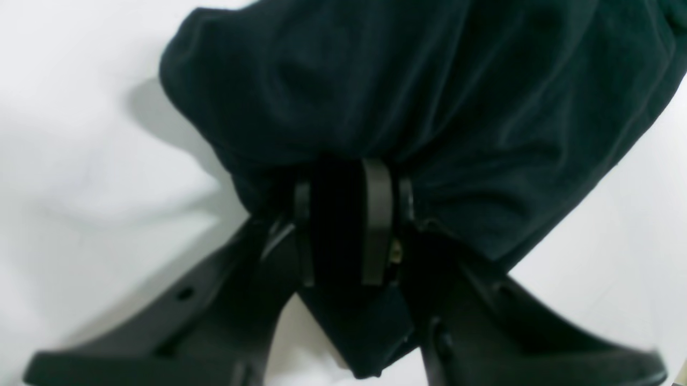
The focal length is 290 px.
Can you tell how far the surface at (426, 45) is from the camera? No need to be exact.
4 inches.
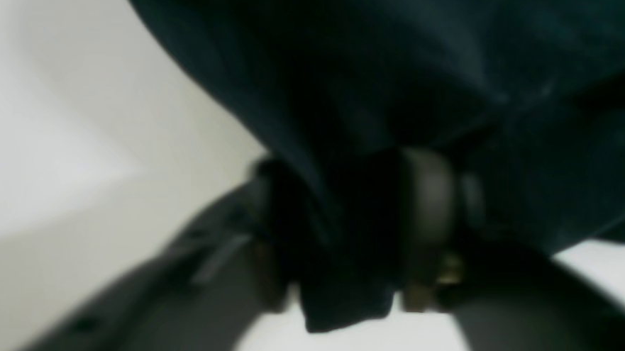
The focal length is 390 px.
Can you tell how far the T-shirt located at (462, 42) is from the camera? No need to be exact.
4 inches.
